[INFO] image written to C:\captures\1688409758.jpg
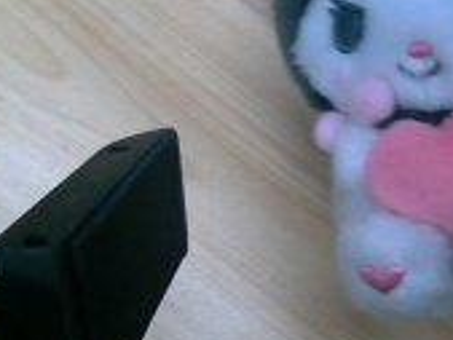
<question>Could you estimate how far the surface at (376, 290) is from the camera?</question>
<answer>11.1 cm.</answer>
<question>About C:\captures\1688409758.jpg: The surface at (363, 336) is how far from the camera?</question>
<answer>15.6 cm.</answer>
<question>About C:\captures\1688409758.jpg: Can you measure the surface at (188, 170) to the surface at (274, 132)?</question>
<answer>2.6 cm.</answer>
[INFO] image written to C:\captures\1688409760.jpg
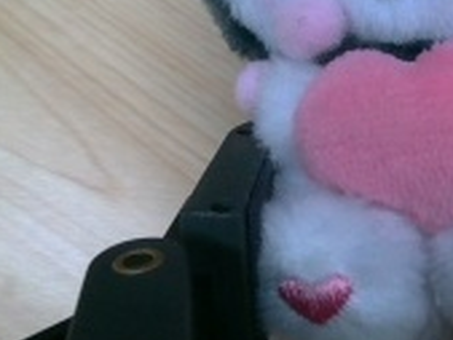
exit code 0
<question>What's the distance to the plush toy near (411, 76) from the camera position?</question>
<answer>7.2 cm.</answer>
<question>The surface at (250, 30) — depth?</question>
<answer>9.0 cm.</answer>
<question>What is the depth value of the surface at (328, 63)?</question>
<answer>8.2 cm.</answer>
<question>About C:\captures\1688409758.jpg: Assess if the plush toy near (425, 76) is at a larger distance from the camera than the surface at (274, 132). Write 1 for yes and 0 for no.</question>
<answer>0</answer>
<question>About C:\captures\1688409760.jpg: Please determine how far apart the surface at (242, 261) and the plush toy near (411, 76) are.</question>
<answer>3.2 cm.</answer>
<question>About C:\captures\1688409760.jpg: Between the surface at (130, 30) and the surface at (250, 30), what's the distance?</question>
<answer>5.7 cm.</answer>
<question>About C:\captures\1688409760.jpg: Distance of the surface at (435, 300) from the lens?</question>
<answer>7.2 cm.</answer>
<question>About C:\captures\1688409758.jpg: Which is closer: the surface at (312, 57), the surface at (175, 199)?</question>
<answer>The surface at (175, 199).</answer>
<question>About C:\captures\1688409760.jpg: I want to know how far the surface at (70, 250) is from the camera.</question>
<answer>13.6 cm.</answer>
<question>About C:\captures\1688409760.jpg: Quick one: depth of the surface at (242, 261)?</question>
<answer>7.5 cm.</answer>
